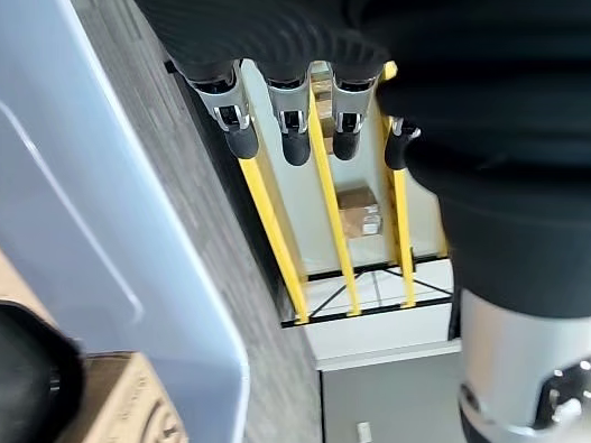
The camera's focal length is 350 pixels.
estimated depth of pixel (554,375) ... 0.066 m
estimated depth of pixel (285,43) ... 0.080 m
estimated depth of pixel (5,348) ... 0.147 m
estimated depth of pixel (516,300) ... 0.063 m
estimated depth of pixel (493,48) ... 0.048 m
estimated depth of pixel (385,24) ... 0.056 m
